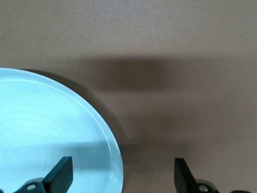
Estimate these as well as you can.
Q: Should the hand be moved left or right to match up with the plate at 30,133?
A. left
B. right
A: A. left
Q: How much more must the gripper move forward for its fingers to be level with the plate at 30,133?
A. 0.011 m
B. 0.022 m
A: A. 0.011 m
